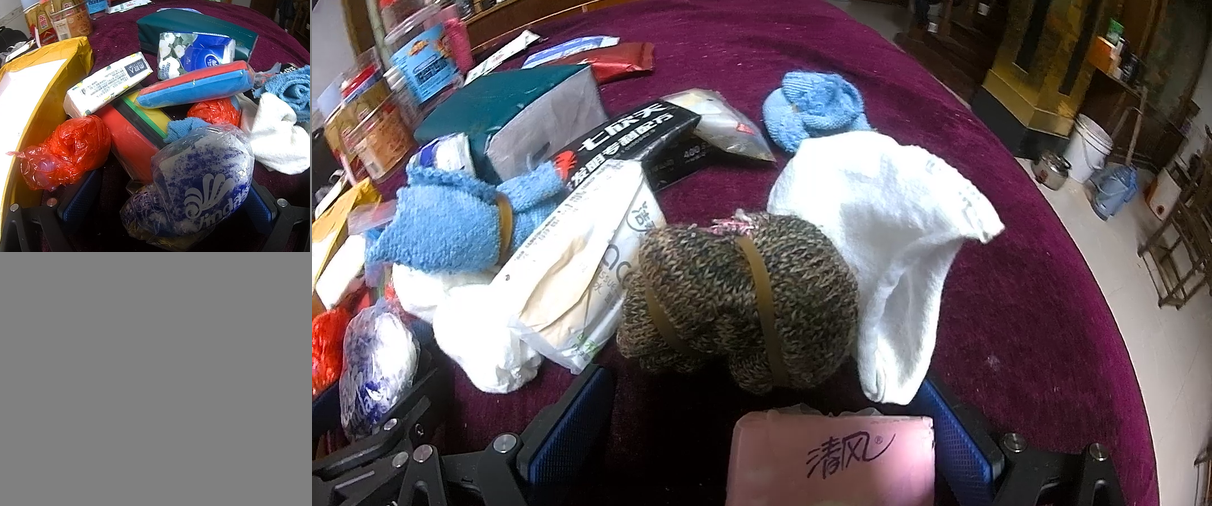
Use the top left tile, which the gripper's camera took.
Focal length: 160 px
Prompt: If I'm looking through this camera, how far away is the green tissue box @ <195, 24>? (Unit: mm)
Response: About 150 millimetres.

Prompt: Is the white tissue pack @ <108, 84> nearer to the camera than the point at <285, 118>, or the other way round?
Response: The point at <285, 118>.

Prompt: Find the depth of the point at <89, 20>. (Unit: mm)
Response: About 253 millimetres.

Prompt: Let me know whether the blue cloth @ <300, 89> is farther from the camera than 40 millimetres.
Response: Yes.

Prompt: How much more distant than the point at <220, 134> is the point at <165, 69>? (Unit: mm)
Response: About 76 millimetres.

Prompt: Estimate the camera's range to the white towel @ <277, 135>. (Unit: mm)
Response: About 84 millimetres.

Prompt: Which lies at a shorter distance from the camera: the point at <159, 101> or the point at <204, 32>?
Response: The point at <159, 101>.

Prompt: What's the depth to the point at <276, 182>? (Unit: mm)
Response: About 97 millimetres.

